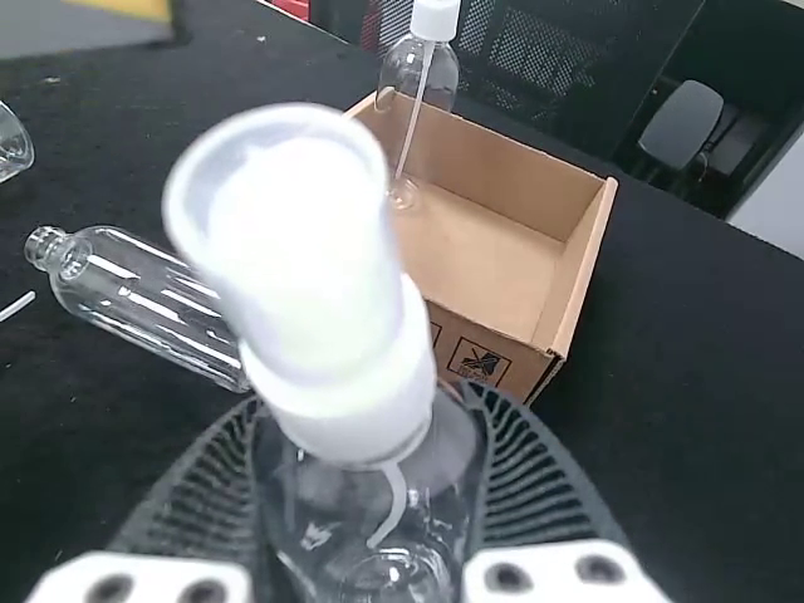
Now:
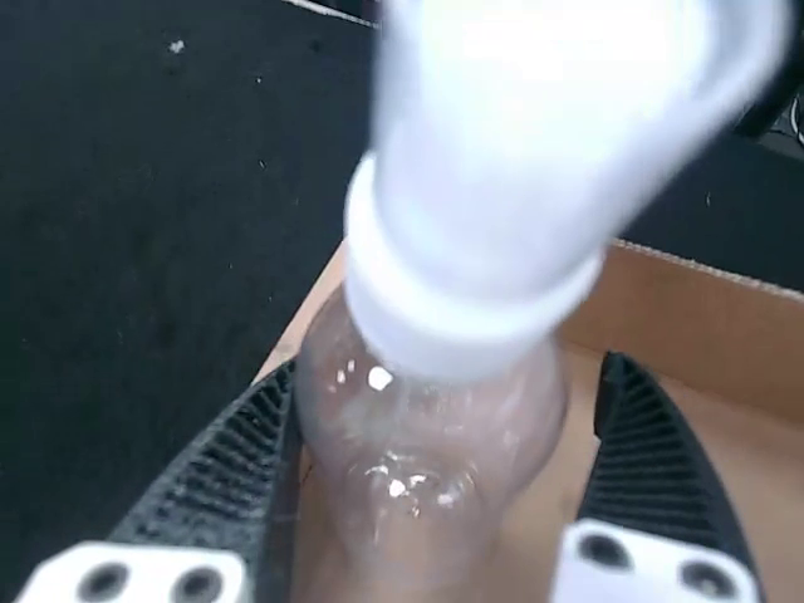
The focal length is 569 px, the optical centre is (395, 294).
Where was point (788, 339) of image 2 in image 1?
[543, 164]
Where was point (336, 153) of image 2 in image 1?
[332, 74]
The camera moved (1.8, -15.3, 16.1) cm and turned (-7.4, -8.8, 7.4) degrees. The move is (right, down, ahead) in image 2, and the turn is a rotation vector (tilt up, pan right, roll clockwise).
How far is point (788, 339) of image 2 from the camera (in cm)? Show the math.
Match in image 1: (543, 164)
Lens distortion: small
With the camera's turn undone = (543, 164) rotated by (7.4, 8.8, -7.4) degrees = (624, 48)
Shift in y = 48 - 339 = -291 px
Pixels from centre = 48 - 294 = -246 px
Depth = (focal length * move down - pixels from centre * move ahead) / shift = (569 * (-15.3) - (-246) * 16.1) / (-291) = (-8705.7 - (-3960.6)) / (-291) = -4745.1 / (-291) = 16.3 cm
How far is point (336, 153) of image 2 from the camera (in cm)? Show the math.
Match in image 1: (332, 74)
Lens distortion: small
With the camera's turn undone = (332, 74) rotated by (7.4, 8.8, -7.4) degrees = (384, -8)
Shift in y = -8 - 153 = -161 px
Pixels from centre = -8 - 294 = -302 px
Depth = (focal length * move down - pixels from centre * move ahead) / shift = (569 * (-15.3) - (-302) * 16.1) / (-161) = (-8705.7 - (-4862.2)) / (-161) = -3843.5 / (-161) = 23.9 cm
